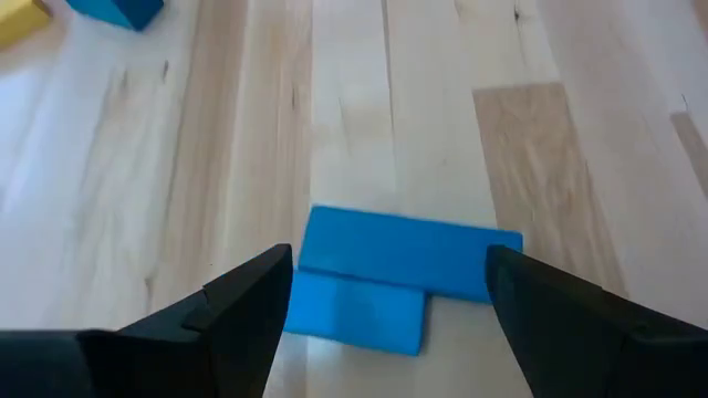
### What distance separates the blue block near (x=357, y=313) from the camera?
approximately 14.0 centimeters

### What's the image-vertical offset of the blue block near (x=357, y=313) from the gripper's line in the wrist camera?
3.3 centimeters down

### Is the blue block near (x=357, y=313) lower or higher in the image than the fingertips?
lower

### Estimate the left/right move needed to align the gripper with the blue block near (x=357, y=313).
1.0 centimeters to the left

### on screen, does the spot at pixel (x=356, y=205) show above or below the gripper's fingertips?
above

